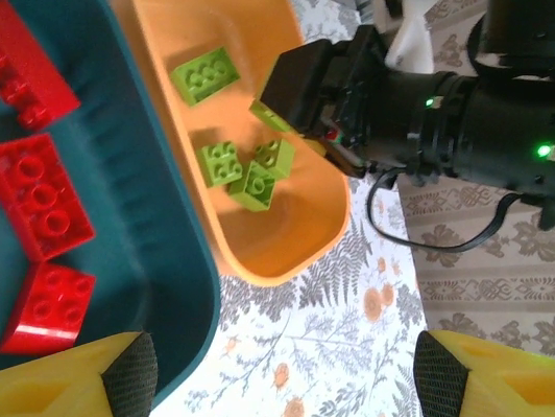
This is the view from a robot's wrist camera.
Work out how far the red bricks @ 39,197 is from the camera's viewpoint. Measure in centimeters.
Answer:
22.1 cm
Estimate how far from the lens the point at 413,404 is. Measure in centimeters.
Answer:
53.4 cm
From the camera's point of view, is the point at 496,366 or the point at 198,141 farther away?
Answer:
the point at 198,141
I want to know how far the point at 363,379 is from the camera. Measure in centimeters.
Answer:
45.9 cm
Identify whichever of the point at 13,378 and the point at 506,9 lies farther from the camera.
Answer:
the point at 506,9
I'd like the distance from the camera to the point at 152,368. Measure in centimeters.
Answer:
9.4 cm
Estimate the distance that separates the red bricks @ 39,197 and the point at 363,379. Measure in centimeters.
Answer:
38.5 cm
In the actual world, the point at 496,366 is how far from the point at 413,404? Measure in centimeters.
Answer:
53.5 cm
